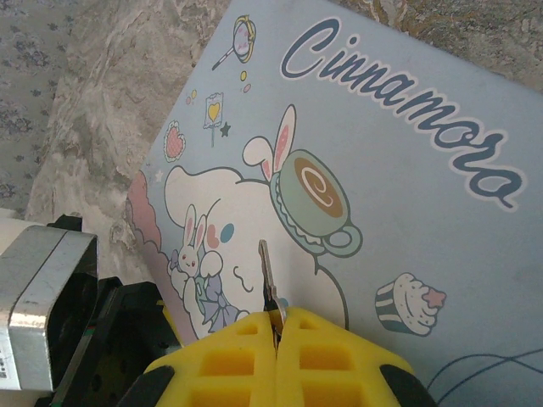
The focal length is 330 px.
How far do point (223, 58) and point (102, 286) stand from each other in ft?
0.43

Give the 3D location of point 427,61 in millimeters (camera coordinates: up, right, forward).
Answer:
(38, 41, 87)

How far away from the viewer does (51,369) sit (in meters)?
0.10

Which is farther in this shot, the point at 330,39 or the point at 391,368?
the point at 330,39

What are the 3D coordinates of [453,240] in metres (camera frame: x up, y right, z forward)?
(-0.008, 0.041, 0.075)

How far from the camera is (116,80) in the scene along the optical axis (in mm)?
383

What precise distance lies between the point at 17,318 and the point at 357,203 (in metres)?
0.10

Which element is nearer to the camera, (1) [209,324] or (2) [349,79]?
(2) [349,79]

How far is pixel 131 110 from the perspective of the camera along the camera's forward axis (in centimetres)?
34.8

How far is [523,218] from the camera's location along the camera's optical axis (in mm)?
69

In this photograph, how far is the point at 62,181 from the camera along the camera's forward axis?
447 millimetres

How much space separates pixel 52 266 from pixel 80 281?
0.01 m

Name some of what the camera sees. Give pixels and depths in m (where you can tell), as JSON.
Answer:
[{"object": "cartoon tin", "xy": [382, 170], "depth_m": 0.089}, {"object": "key", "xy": [267, 275]}]

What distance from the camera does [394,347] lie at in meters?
0.08

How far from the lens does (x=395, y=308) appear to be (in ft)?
0.26

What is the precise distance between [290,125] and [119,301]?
125mm

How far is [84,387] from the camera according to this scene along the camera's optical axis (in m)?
0.13

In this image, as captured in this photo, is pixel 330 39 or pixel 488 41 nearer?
pixel 330 39
